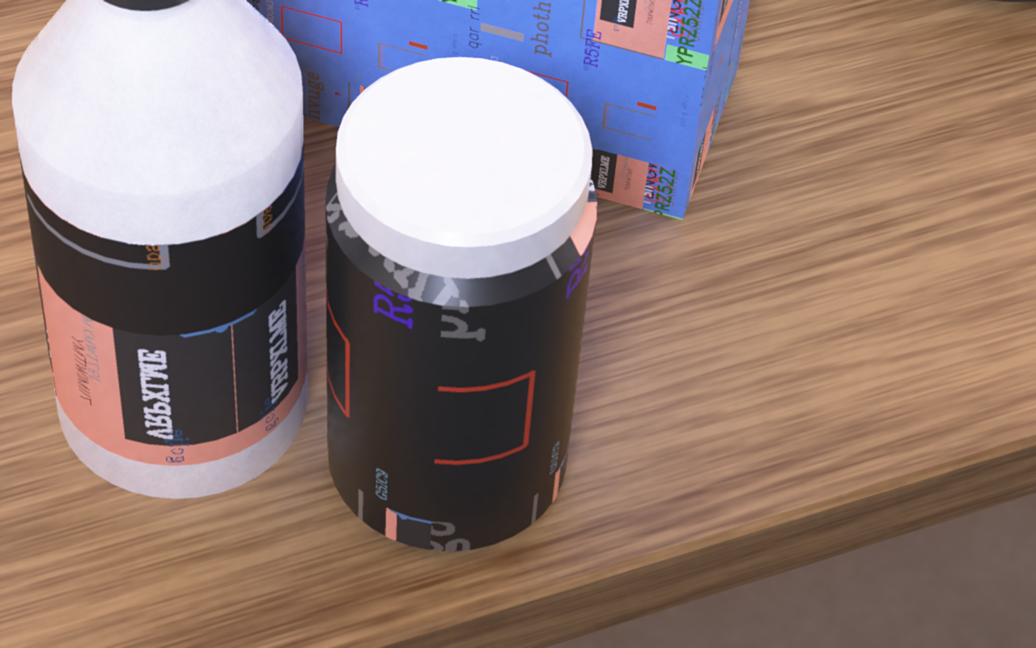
The depth gap between the jar @ (456, 300) and the farther spot at pixel (707, 56) is 10.8 cm.
The depth gap between the spot at pixel (345, 209) and the farther spot at pixel (316, 257) is 14.1 cm.
The distance from the camera to the spot at pixel (622, 27) is 68.1 cm.
Measured point to point, the jar @ (456, 300) and the spot at pixel (720, 108) are 20.3 cm apart.
In camera coordinates, the spot at pixel (365, 86) has a depth of 73.1 cm.
